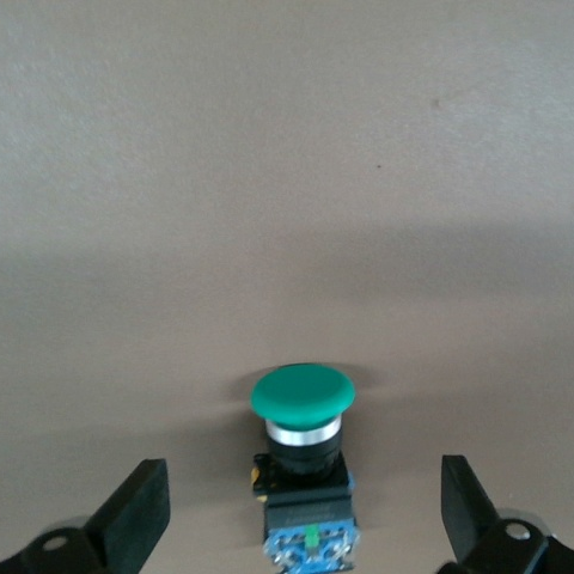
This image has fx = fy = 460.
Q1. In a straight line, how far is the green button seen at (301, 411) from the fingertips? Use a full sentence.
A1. Measured from the fingertips, the green button seen at (301, 411) is 2.0 cm away.

